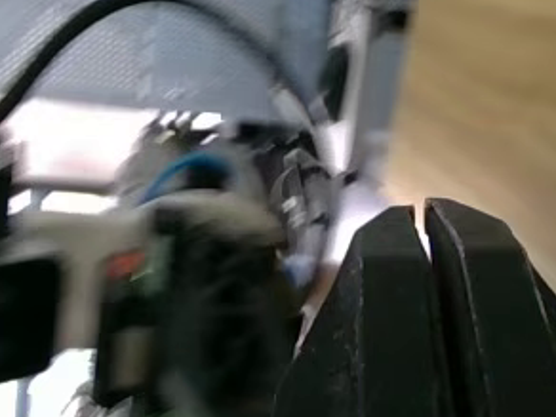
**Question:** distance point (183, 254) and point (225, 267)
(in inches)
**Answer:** 0.5

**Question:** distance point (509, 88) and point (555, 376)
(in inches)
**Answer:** 17.3

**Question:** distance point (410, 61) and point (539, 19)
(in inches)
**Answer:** 8.8

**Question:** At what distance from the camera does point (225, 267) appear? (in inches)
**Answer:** 8.7

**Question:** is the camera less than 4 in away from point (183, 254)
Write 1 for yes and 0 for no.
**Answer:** 0

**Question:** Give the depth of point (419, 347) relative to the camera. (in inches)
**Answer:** 2.7

